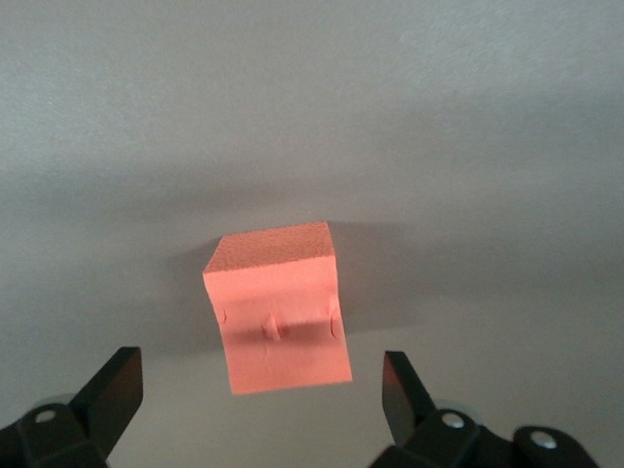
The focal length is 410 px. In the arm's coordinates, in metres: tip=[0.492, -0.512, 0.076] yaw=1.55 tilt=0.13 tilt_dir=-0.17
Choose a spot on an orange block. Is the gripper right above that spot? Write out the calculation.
Orange block: pixel (280, 310)
Where the gripper would land: (265, 354)
Gap right in the image ≈ 0.008 m
Gap up in the image ≈ 0.021 m
Image right, in the arm's axes = (cos(yaw), sin(yaw)) = (cos(1.55), sin(1.55)) = (0.021, 1.000)
Image up, in the arm's axes = (-sin(yaw), cos(yaw)) = (-1.000, 0.021)
Move = gap right · image right + gap up · image up = 0.008 · (0.021, 1.000) + 0.021 · (-1.000, 0.021) = (-0.021, 0.008) m
Target = tip + move = (0.492, -0.512) + (-0.021, 0.008) = (0.471, -0.504) m
Distance to move = √((-0.021)² + 0.008²) = 0.022 m
Lined up (within 0.02 m)? 0.022 ≥ 0.02, so no
